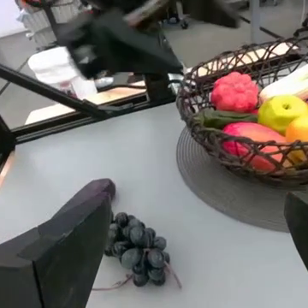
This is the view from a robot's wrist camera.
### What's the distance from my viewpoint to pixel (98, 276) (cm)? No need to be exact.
33

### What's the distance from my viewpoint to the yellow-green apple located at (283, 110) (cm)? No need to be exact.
37

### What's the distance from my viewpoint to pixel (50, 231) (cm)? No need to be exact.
7

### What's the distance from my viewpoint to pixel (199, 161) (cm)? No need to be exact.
44

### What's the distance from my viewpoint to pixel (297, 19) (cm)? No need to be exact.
303

